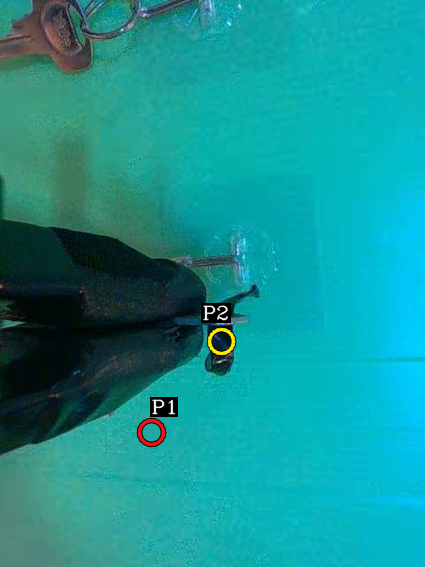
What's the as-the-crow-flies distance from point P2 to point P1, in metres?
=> Estimated: 0.070 m.
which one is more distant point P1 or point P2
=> The farther one is point P1.
